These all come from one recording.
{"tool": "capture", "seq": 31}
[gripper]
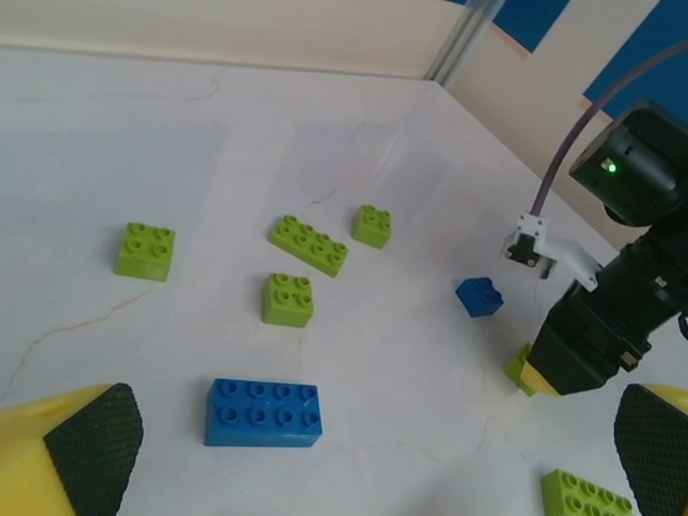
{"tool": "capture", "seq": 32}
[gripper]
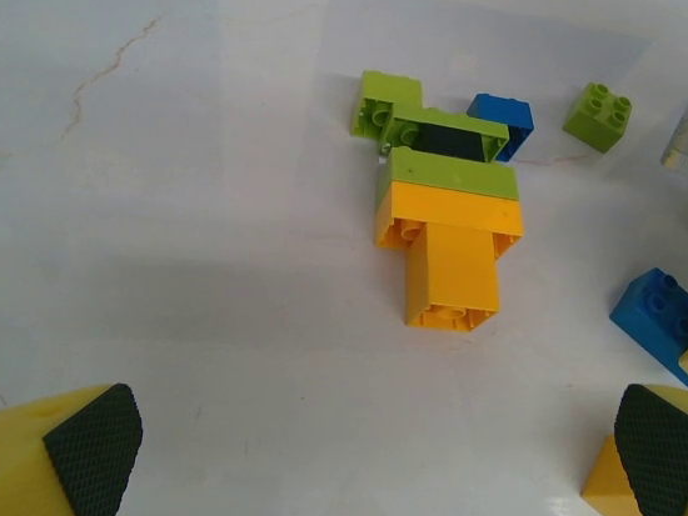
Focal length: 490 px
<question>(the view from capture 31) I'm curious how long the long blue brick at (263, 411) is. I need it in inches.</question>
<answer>Around 2.6 in long.</answer>
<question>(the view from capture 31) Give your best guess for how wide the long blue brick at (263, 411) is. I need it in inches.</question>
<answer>Around 1.4 in across.</answer>
